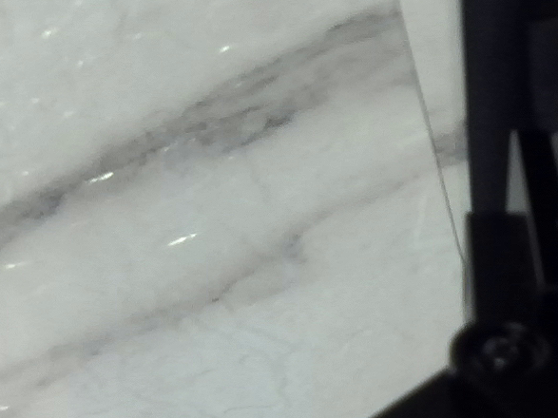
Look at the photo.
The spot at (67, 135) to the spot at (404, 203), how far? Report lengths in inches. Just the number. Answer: 2.8
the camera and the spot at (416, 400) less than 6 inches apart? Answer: Yes.
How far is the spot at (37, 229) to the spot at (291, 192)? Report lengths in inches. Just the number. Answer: 2.2
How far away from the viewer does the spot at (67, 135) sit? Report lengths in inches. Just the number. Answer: 8.4
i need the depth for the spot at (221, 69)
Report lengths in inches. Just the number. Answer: 8.1
